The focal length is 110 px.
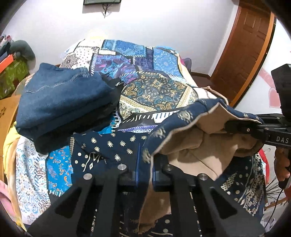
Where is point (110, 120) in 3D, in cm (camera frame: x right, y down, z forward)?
(-9.0, 0.7, 27.3)

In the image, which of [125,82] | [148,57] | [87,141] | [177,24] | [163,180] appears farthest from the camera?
[177,24]

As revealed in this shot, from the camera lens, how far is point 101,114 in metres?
0.245

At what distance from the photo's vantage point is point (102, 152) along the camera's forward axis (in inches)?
6.64

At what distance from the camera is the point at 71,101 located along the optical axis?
0.565 feet

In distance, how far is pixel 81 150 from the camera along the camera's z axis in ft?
0.627

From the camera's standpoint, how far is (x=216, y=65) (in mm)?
1710

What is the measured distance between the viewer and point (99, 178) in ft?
0.213

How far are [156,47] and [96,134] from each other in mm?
656

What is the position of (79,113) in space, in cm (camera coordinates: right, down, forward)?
(-13.5, -0.9, 19.8)

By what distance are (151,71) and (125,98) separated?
15.2 centimetres

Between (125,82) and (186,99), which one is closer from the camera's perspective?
(186,99)

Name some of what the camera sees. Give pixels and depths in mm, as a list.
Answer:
- patchwork bedspread (154,91): 301 mm
- navy patterned garment (113,146): 177 mm

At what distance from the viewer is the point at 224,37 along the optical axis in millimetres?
1260

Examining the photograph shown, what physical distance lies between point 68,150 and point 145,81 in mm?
282

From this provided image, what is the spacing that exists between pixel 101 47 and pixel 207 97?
1.729ft

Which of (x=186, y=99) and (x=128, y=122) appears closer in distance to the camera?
(x=128, y=122)

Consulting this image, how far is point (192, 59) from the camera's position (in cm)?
159.3
